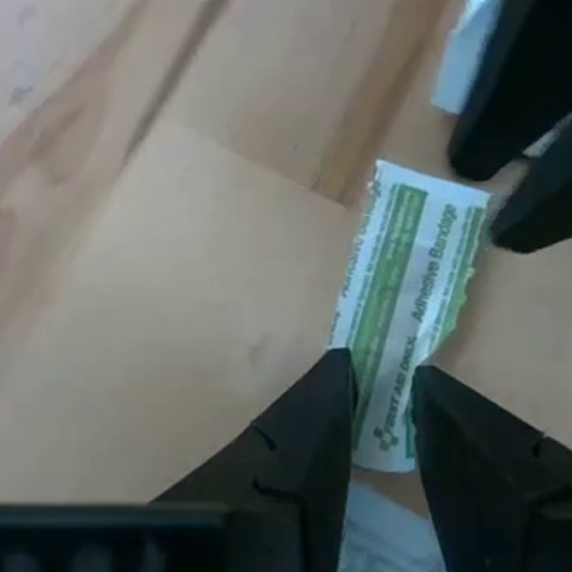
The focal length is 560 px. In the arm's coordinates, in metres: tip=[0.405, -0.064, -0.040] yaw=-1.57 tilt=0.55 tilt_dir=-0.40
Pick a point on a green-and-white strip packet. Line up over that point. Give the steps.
Green-and-white strip packet: pixel (408, 303)
Where the gripper would land: (374, 387)
Gap right in the picture ≈ 0.006 m
Gap up in the picture ≈ 0.016 m
Picture right, in the arm's axes = (cos(yaw), sin(yaw)) = (cos(-1.57), sin(-1.57)) = (0.001, -1.000)
Picture up, in the arm's axes = (-sin(yaw), cos(yaw)) = (1.000, 0.001)
Move = gap right · picture right + gap up · picture up = 0.006 · (0.001, -1.000) + 0.016 · (1.000, 0.001) = (0.016, -0.006) m
Target = tip + move = (0.405, -0.064) + (0.016, -0.006) = (0.421, -0.070) m
Length of the move = √(0.016² + (-0.006)²) = 0.017 m
Lined up already (within 0.02 m)? 0.017 < 0.02, so yes
